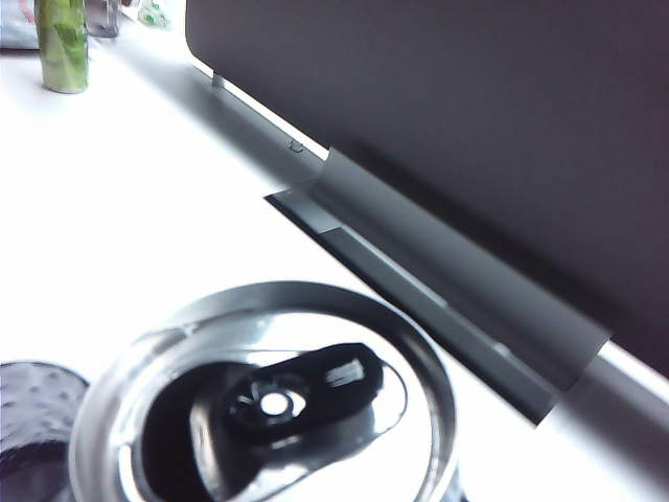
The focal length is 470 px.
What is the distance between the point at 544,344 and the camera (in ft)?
1.45

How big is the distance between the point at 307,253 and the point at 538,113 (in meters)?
0.25

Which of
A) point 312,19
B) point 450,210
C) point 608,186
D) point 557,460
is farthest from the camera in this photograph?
point 312,19

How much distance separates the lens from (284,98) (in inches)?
25.77

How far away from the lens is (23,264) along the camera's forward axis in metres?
0.40

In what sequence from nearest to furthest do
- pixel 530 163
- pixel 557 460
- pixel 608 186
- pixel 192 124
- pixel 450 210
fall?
pixel 557 460 < pixel 608 186 < pixel 530 163 < pixel 450 210 < pixel 192 124

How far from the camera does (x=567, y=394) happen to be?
41.4 centimetres

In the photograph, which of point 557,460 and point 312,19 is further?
point 312,19

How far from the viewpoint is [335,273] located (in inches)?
18.79

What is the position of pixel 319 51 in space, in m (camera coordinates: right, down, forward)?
(-0.026, -0.241, 0.582)

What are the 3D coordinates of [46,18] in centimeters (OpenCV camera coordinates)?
(-36.0, -28.3, 58.1)

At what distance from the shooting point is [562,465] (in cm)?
35.5

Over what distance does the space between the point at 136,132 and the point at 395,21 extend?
1.139ft

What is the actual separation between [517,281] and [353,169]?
0.22 m

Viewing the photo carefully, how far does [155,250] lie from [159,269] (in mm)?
28

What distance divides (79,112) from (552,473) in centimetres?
64.9

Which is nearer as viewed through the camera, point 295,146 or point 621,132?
point 621,132

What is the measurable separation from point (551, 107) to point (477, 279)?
171mm

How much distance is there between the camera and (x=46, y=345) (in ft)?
1.12

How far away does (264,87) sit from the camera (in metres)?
0.68

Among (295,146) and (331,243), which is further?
(295,146)

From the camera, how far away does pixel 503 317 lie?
1.519 feet

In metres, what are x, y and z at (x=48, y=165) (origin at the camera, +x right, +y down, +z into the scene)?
(-0.310, -0.089, 0.507)
